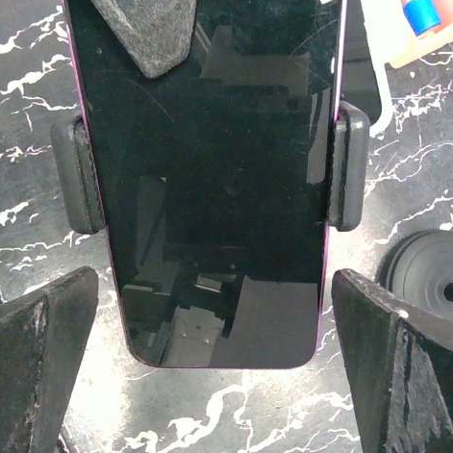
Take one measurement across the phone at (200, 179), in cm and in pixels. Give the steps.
Physical size ≈ 6.8 cm
Opposite edges: (97, 179), (330, 179)
Size in the image = 330 - 97 = 233 px
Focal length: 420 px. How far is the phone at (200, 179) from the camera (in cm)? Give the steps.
Distance from the camera = focal length * physical size / size in the image = 420 * 6.8 / 233 = 12.3 cm
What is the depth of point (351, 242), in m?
0.371
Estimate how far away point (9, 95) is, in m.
0.335
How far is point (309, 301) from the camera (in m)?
0.140
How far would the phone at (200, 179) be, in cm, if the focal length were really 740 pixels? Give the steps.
Distance from the camera = focal length * physical size / size in the image = 740 * 6.8 / 233 = 21.6 cm
